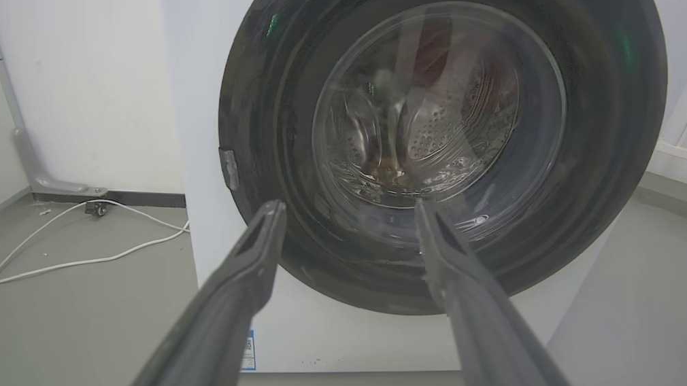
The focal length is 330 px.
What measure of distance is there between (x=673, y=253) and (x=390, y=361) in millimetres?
1076

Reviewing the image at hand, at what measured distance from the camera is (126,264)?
891 mm

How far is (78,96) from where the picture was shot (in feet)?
3.226

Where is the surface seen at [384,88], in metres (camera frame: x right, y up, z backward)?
(0.053, 0.134, -0.423)

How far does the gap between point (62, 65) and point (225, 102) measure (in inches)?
36.51

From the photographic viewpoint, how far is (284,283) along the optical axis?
51.3cm

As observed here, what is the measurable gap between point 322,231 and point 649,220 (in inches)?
55.45

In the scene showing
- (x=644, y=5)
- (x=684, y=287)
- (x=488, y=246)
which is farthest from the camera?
(x=684, y=287)

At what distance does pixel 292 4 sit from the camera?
1.020ft

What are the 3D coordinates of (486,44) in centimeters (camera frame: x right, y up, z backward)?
(16.7, 17.3, -37.5)

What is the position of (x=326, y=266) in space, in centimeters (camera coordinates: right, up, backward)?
(-2.2, -10.2, -47.2)

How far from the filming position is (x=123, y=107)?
1007 mm

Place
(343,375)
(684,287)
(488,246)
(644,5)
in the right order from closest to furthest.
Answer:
(644,5) → (488,246) → (343,375) → (684,287)

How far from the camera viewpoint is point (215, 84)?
0.368 metres

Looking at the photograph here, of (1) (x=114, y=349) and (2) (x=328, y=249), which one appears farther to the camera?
(1) (x=114, y=349)

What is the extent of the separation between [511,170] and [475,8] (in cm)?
22.3

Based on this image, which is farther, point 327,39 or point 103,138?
point 103,138

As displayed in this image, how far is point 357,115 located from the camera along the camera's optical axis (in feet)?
1.444

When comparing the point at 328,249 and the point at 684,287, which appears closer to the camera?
the point at 328,249

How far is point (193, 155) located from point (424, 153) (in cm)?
30.6

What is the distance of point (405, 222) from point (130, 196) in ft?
3.426

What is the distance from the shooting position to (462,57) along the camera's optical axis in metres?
0.394

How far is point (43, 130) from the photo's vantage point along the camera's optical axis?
1.029 metres
